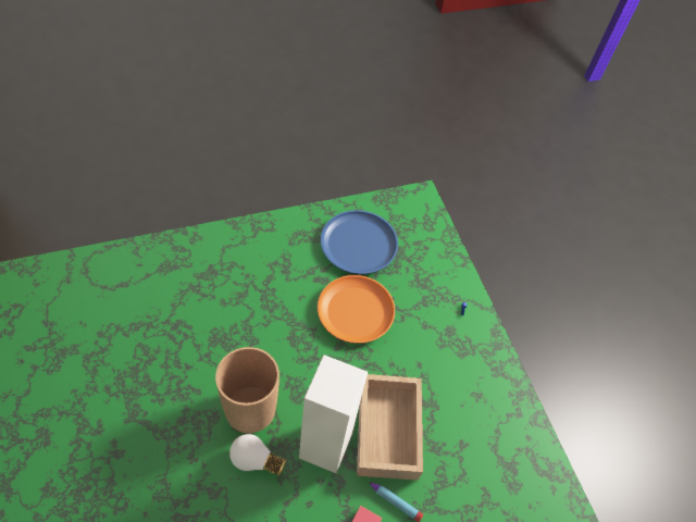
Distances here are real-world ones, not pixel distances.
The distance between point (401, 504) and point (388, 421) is 0.13 m.
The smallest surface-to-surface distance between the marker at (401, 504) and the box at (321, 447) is 0.05 m.
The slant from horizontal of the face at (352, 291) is 2°.
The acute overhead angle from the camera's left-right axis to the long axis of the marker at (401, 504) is 34°.
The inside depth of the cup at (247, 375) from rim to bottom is 0.12 m.
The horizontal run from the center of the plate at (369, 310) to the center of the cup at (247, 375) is 0.24 m.
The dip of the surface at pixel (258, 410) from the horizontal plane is 88°.
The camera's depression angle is 55°.
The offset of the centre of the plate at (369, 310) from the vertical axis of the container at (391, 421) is 0.21 m.
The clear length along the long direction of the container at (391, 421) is 0.13 m.
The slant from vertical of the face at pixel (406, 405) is 90°.
